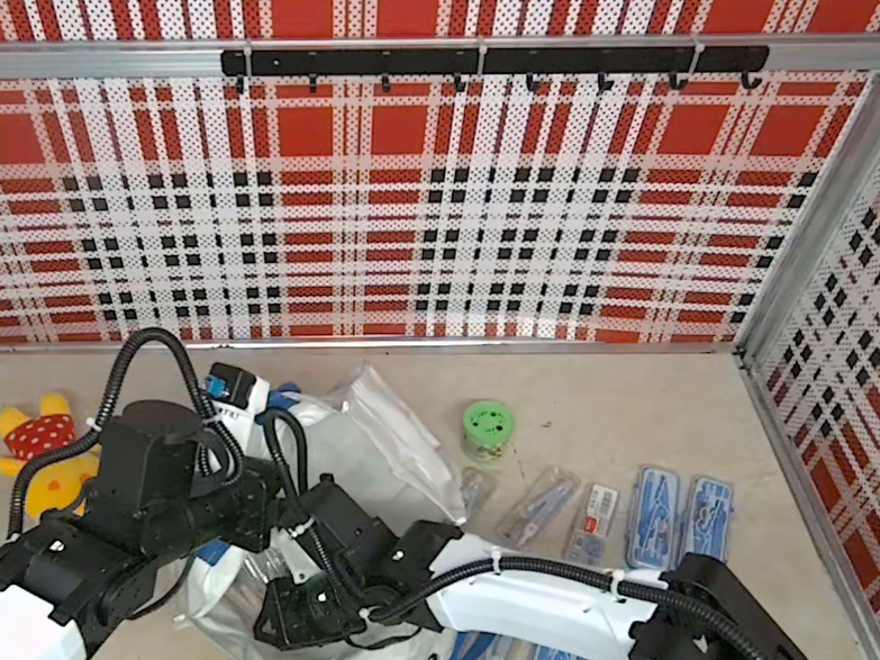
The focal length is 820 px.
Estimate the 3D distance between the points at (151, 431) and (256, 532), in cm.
14.8
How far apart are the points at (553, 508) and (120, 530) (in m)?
0.646
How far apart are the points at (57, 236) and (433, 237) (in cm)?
51.9
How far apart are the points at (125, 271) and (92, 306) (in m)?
0.086
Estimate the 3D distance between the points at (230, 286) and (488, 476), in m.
0.467
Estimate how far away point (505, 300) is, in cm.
124.8
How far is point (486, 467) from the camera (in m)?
1.091
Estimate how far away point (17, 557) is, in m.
0.533
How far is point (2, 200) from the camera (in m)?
1.084
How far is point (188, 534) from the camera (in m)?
0.618
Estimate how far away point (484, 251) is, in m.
1.170
